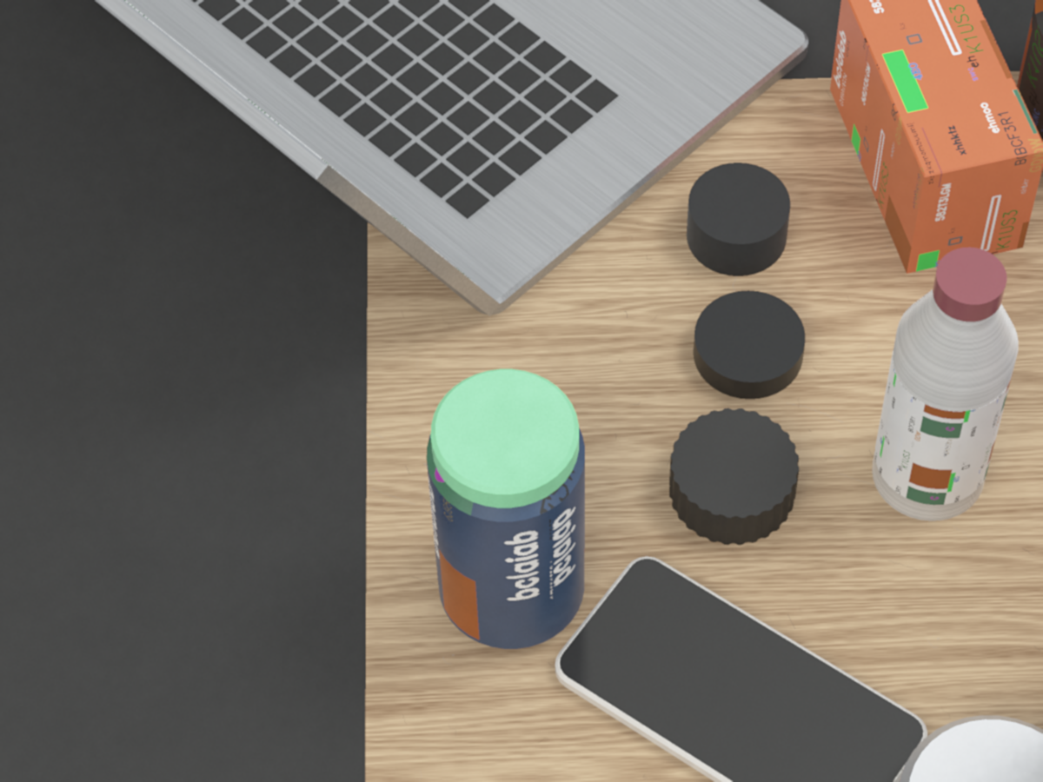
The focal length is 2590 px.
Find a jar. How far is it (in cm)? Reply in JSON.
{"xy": [508, 507], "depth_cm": 108.9}
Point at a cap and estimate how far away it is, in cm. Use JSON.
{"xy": [734, 476], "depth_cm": 121.3}
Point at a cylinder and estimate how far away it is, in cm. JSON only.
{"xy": [738, 219], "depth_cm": 129.1}
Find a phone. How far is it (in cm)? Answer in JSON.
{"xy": [729, 687], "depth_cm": 117.3}
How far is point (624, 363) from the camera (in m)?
1.279
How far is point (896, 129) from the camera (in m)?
1.265
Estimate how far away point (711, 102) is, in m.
1.352
